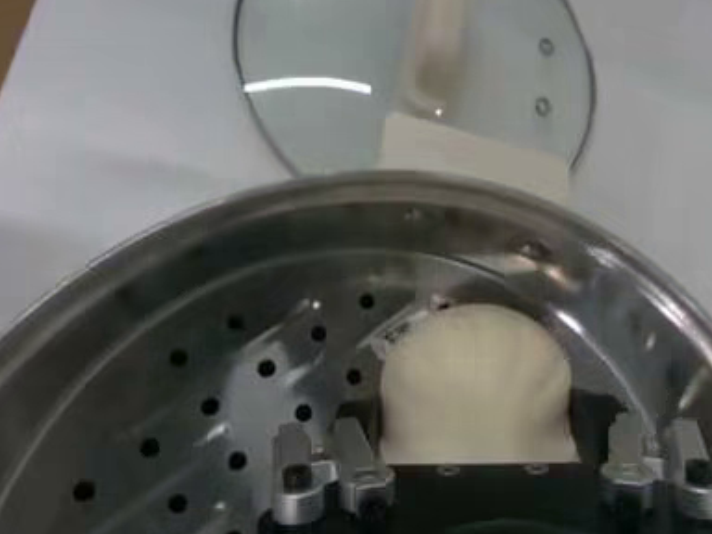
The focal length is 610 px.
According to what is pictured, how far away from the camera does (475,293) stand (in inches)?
10.26

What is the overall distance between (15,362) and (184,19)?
328 millimetres

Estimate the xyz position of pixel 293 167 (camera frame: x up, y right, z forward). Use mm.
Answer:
(70, -42, 443)

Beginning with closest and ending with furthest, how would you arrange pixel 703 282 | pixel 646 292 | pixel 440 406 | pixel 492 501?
pixel 492 501
pixel 440 406
pixel 646 292
pixel 703 282

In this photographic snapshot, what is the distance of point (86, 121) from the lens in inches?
17.08

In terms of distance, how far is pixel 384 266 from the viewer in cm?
26.8

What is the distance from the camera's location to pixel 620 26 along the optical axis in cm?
51.6

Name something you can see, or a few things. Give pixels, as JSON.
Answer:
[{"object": "cover", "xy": [410, 45]}]

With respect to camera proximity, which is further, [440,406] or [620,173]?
[620,173]

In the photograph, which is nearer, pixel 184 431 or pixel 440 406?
pixel 440 406

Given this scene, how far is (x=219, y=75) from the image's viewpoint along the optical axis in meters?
0.456

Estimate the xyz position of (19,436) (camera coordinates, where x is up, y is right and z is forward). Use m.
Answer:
(-0.058, -0.113, 0.226)

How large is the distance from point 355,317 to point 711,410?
156 millimetres

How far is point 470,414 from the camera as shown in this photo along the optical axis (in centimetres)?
21.0

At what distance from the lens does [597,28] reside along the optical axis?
0.513 meters

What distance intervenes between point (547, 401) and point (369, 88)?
31.9 cm

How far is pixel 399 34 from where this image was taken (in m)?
0.485

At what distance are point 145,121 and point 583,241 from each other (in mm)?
321
